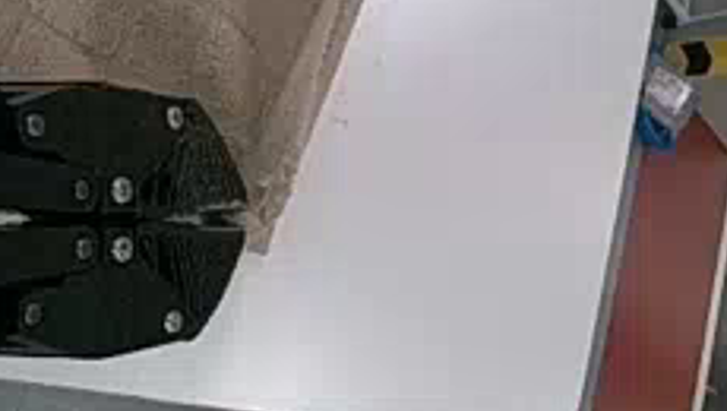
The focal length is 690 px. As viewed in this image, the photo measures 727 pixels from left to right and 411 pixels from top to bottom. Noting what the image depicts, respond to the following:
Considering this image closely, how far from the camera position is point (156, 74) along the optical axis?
25.6 cm

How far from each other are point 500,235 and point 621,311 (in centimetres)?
193.8

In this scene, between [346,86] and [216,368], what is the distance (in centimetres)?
13.7

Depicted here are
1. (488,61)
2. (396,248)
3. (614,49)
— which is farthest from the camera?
(614,49)

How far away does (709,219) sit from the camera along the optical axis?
2642 mm

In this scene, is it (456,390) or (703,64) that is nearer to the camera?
(456,390)

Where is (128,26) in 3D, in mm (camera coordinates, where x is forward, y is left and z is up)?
(253, 80, 62)

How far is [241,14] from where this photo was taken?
0.854ft

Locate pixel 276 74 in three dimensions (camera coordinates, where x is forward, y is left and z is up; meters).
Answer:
(0.260, 0.031, 0.048)

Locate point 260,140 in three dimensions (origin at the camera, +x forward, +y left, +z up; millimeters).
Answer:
(263, 37, 24)

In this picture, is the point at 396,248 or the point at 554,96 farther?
the point at 554,96

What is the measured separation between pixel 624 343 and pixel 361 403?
6.771 feet

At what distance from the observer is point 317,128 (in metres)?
0.317

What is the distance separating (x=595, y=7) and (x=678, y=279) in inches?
89.41

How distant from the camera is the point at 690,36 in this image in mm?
2213

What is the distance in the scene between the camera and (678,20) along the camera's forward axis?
7.401 feet

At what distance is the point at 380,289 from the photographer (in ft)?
1.129

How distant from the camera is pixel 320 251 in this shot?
0.321m

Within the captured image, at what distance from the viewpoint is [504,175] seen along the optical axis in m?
0.408

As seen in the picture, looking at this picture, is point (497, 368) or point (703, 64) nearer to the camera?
point (497, 368)

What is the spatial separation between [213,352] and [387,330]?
0.311ft

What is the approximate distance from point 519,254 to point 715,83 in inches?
86.43

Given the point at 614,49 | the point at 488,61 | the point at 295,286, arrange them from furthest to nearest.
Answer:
the point at 614,49 > the point at 488,61 > the point at 295,286
